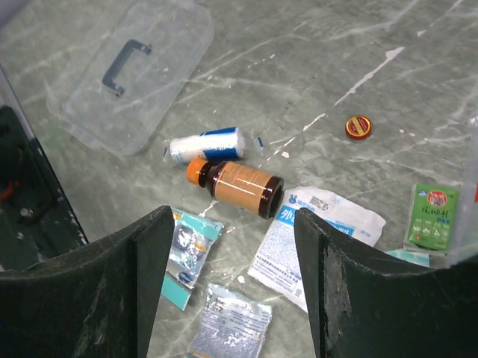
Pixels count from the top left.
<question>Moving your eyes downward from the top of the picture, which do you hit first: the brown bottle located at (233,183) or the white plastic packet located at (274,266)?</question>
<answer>the brown bottle</answer>
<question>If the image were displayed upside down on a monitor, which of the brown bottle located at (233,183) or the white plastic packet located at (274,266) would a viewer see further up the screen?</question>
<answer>the white plastic packet</answer>
